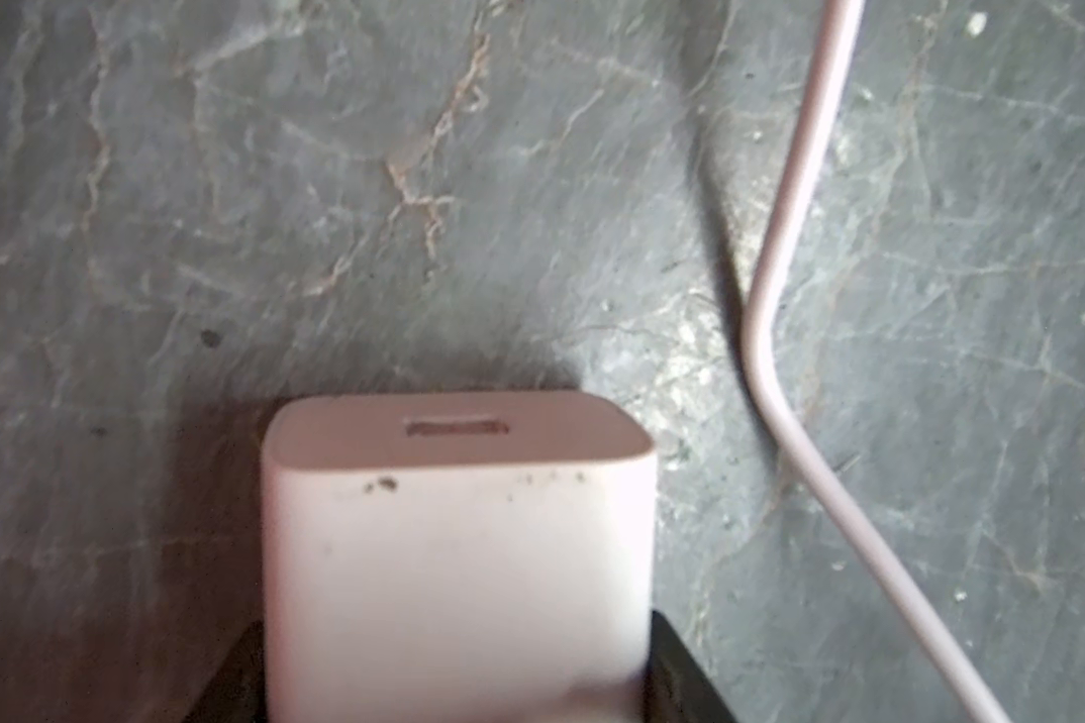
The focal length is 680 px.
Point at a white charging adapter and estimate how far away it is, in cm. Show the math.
Position in the image: (456, 512)
Endpoints: (266, 634), (649, 634)
Size in pixels = 649 - 266 = 383 px
Physical size ≈ 4.3 cm
Depth = focal length · physical size / size in pixels = 680 · 4.3 / 383 = 7.6 cm
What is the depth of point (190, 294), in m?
0.092
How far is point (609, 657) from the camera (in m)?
0.077
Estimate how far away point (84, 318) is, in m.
0.090
